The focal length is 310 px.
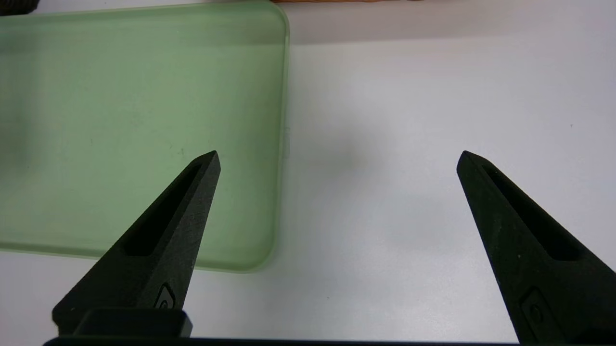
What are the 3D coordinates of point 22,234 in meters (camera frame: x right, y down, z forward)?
(-0.319, 0.066, 0.343)

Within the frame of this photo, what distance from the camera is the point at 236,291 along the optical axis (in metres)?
0.298

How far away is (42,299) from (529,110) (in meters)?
0.521

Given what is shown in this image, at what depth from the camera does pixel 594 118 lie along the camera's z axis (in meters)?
0.264

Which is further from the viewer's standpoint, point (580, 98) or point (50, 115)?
point (50, 115)

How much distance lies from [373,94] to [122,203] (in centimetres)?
28.1

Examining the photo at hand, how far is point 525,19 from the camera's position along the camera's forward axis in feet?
0.925

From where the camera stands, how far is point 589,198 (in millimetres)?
258

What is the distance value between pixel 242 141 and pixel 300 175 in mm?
68

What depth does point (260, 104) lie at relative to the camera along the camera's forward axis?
314mm

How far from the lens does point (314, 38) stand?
31.3 cm

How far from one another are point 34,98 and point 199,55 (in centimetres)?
20.9

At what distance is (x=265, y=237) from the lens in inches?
11.75

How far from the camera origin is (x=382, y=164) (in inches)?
11.37

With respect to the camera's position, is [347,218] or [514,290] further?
[347,218]

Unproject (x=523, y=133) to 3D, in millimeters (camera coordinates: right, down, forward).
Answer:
(187, -37, 272)

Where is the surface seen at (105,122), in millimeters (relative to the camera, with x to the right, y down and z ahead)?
(-225, -58, 341)

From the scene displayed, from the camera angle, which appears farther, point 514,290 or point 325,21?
point 325,21

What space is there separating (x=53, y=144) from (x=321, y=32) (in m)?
0.323

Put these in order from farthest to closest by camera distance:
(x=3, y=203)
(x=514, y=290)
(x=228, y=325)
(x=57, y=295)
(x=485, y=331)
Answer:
(x=3, y=203)
(x=57, y=295)
(x=228, y=325)
(x=485, y=331)
(x=514, y=290)

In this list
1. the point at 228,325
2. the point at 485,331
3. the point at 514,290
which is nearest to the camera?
the point at 514,290

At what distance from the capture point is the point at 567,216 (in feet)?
0.851

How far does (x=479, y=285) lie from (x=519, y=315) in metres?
0.216
